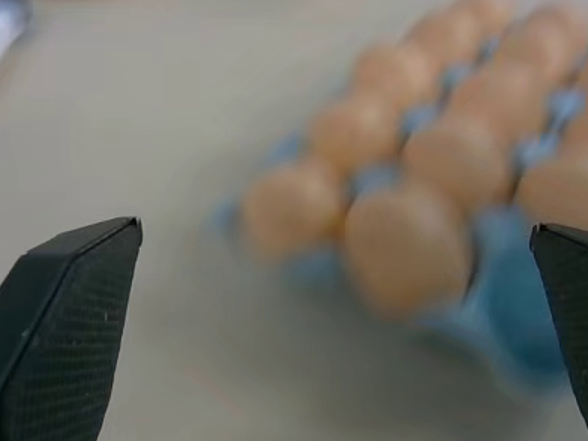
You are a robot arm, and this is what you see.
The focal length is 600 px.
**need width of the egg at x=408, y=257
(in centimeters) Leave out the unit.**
3.8

